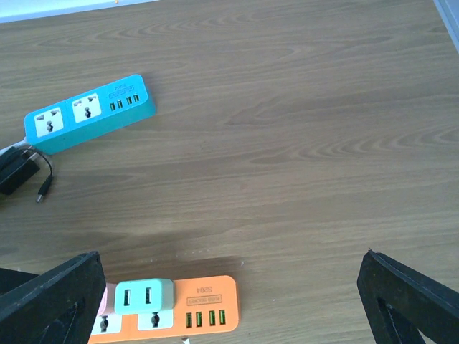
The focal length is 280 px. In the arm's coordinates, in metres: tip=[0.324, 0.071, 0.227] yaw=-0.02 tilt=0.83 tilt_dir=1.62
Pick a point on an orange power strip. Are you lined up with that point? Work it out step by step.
Orange power strip: pixel (206, 308)
Spot straight below the gripper: (249, 277)
Gap right in the image ≈ -0.040 m
Gap up in the image ≈ -0.028 m
Image right, in the arm's axes = (cos(yaw), sin(yaw)) = (cos(-0.02), sin(-0.02)) = (1.000, -0.020)
Image up, in the arm's axes = (-sin(yaw), cos(yaw)) = (0.020, 1.000)
Move = gap right · image right + gap up · image up = -0.040 · (1.000, -0.020) + (-0.028) · (0.020, 1.000) = (-0.041, -0.027) m
Target = tip + move = (0.324, 0.071) + (-0.041, -0.027) = (0.283, 0.044) m
Distance to move = √((-0.041)² + (-0.027)²) = 0.049 m
Lined up (within 0.02 m)? 0.049 ≥ 0.02, so no
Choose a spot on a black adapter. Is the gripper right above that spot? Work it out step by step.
Black adapter: pixel (18, 168)
Spot straight below the gripper: (249, 277)
Gap right in the image ≈ -0.274 m
Gap up in the image ≈ 0.127 m
Image right, in the arm's axes = (cos(yaw), sin(yaw)) = (cos(-0.02), sin(-0.02)) = (1.000, -0.020)
Image up, in the arm's axes = (-sin(yaw), cos(yaw)) = (0.020, 1.000)
Move = gap right · image right + gap up · image up = -0.274 · (1.000, -0.020) + 0.127 · (0.020, 1.000) = (-0.271, 0.132) m
Target = tip + move = (0.324, 0.071) + (-0.271, 0.132) = (0.053, 0.203) m
Distance to move = √((-0.271)² + 0.132²) = 0.301 m
Lined up (within 0.02 m)? 0.301 ≥ 0.02, so no
